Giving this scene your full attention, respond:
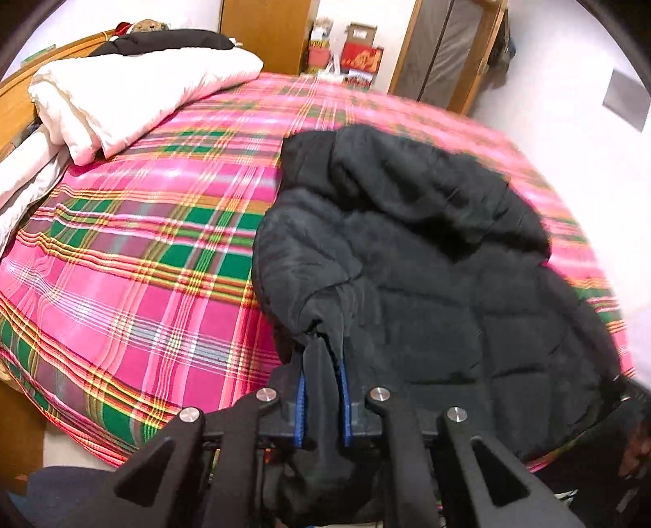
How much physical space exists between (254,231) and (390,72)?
285.6cm

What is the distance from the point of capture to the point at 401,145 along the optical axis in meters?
0.340

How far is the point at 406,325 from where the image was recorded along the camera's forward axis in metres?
0.220

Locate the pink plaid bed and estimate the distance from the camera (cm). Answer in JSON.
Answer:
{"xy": [140, 243], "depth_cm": 26.4}

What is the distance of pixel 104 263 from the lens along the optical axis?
0.763 feet

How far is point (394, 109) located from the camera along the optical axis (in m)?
0.852

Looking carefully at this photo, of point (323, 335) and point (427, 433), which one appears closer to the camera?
point (427, 433)

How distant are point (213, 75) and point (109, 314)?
834 mm

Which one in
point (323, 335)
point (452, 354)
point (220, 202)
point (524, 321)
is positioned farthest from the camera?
point (220, 202)

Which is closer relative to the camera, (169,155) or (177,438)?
(177,438)

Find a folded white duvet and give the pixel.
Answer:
(132, 92)

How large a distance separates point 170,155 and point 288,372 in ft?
1.666

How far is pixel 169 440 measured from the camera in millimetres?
47

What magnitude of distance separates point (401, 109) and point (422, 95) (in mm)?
2353

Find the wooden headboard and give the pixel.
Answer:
(12, 108)

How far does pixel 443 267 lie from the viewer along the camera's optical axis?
0.918 ft

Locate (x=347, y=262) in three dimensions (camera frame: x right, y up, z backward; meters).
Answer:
(0.021, 0.002, -0.241)

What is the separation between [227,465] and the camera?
4.3cm

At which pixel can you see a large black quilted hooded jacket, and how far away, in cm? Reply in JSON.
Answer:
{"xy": [428, 264], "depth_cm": 27.5}

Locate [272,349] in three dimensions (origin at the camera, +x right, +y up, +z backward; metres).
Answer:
(-0.050, -0.079, -0.222)

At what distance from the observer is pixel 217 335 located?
0.714 ft
